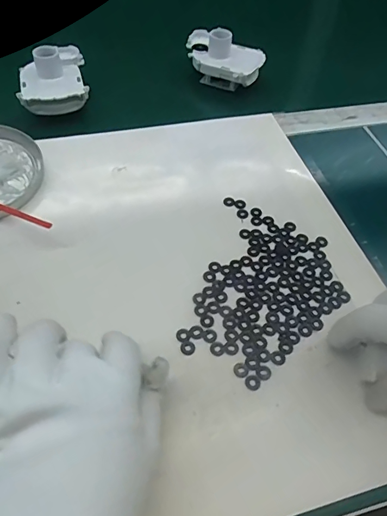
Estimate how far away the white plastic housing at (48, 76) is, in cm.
46.1
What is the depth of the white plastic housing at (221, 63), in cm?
51.2
